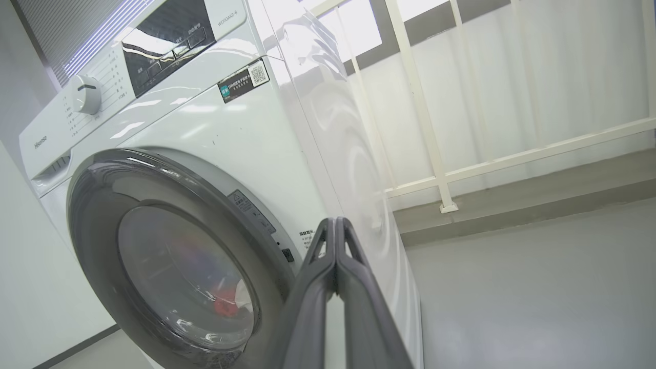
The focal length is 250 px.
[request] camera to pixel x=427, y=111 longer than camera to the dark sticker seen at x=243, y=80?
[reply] Yes.
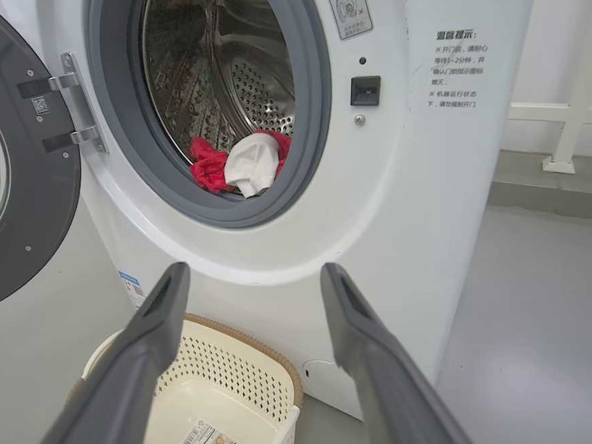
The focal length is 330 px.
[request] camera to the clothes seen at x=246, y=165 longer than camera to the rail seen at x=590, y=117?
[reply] No.
